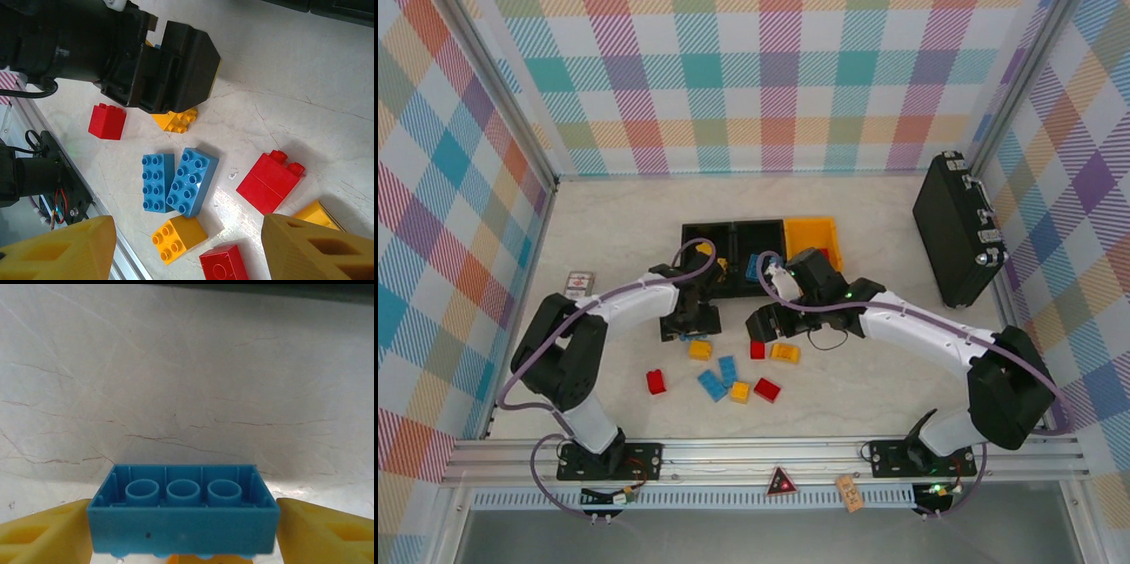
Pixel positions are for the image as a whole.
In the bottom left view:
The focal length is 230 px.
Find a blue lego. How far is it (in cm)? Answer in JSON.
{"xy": [182, 517], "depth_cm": 7.4}
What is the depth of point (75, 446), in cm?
10.2
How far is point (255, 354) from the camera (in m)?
0.089
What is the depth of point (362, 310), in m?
0.083
